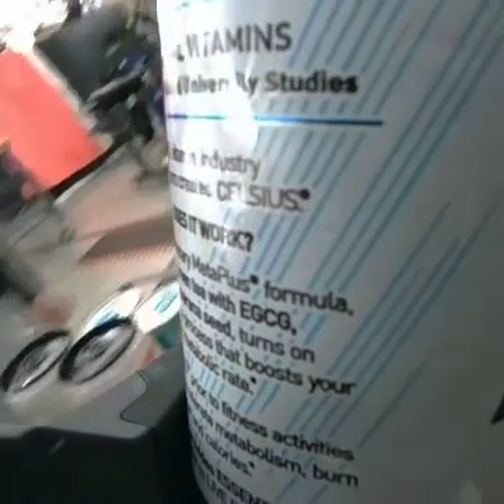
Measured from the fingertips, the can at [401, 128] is 7.4 cm away.
